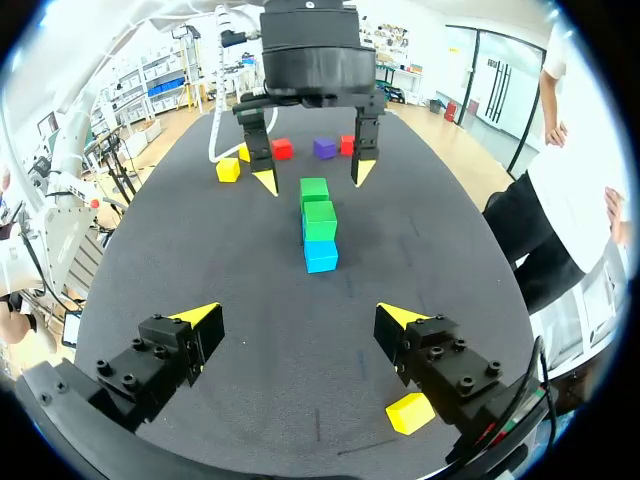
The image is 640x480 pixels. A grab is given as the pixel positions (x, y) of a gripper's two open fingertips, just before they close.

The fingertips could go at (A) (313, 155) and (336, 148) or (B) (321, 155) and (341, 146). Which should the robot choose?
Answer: A

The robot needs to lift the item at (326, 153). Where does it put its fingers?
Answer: [[311, 144], [337, 158]]

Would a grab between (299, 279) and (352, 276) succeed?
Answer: No

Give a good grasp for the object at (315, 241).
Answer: [[295, 240], [342, 237]]

